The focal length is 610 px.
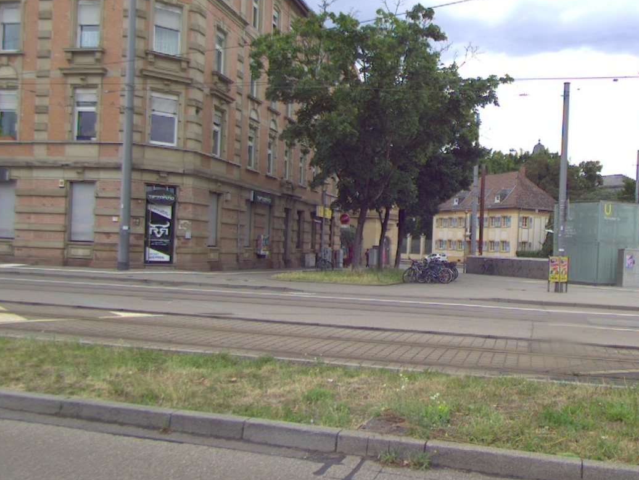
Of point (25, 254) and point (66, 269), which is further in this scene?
point (25, 254)

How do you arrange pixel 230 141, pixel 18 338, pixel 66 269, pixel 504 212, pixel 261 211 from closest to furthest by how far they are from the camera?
1. pixel 18 338
2. pixel 66 269
3. pixel 230 141
4. pixel 261 211
5. pixel 504 212

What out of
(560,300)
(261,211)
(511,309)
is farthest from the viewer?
(261,211)

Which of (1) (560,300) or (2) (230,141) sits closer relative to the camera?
(1) (560,300)

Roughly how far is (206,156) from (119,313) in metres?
17.7

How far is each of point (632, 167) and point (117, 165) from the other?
55.7 m

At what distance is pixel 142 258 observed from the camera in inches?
1011

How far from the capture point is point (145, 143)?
25.7m

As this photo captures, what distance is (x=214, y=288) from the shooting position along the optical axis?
57.2 feet

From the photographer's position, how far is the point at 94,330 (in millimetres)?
9086

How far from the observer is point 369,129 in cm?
2489

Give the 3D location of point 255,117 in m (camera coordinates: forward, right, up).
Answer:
(33.17, -3.27, 6.25)

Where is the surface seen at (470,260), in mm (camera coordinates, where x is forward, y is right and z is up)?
(43433, 11069, -1418)

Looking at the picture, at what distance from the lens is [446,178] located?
36.2 metres

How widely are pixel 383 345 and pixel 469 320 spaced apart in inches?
134

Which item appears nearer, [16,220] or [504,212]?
[16,220]

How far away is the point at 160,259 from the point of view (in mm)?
26094

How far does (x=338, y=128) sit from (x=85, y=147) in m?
10.5

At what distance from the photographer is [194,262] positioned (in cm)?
2706

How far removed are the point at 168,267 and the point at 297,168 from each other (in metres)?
17.9

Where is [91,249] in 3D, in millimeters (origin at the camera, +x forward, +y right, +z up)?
(25935, -9017, -366)

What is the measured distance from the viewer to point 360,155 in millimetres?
26017

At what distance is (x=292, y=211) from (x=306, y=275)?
15714 millimetres
